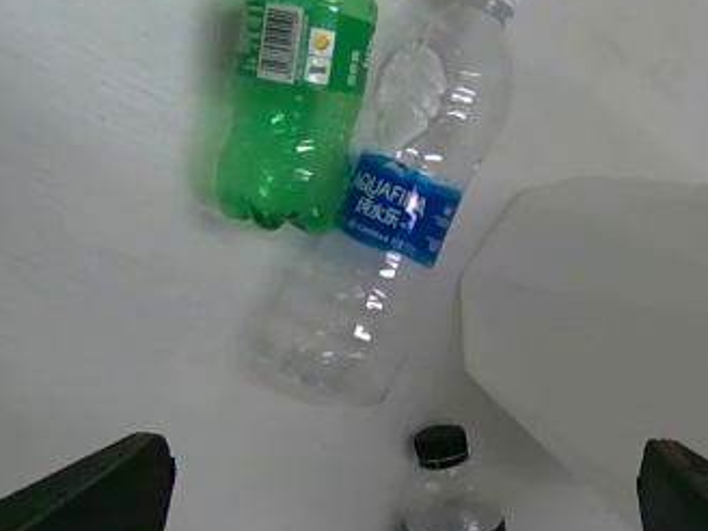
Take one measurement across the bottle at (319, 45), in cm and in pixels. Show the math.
Physical size ≈ 5.2 cm
Edges: (244, 31), (365, 54)
Apparent size = sqrt((365 - 244)^2 + (54 - 31)^2) = 123 px
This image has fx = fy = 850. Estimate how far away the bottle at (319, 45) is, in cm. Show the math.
Distance from the camera = focal length * physical size / apparent size = 850 * 5.2 / 123 = 35.9 cm
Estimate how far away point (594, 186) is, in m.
0.48
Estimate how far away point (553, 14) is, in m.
0.48
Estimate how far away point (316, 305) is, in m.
0.44
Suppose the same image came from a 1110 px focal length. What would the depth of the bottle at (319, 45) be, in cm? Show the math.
Distance from the camera = focal length * physical size / apparent size = 1110 * 5.2 / 123 = 46.9 cm
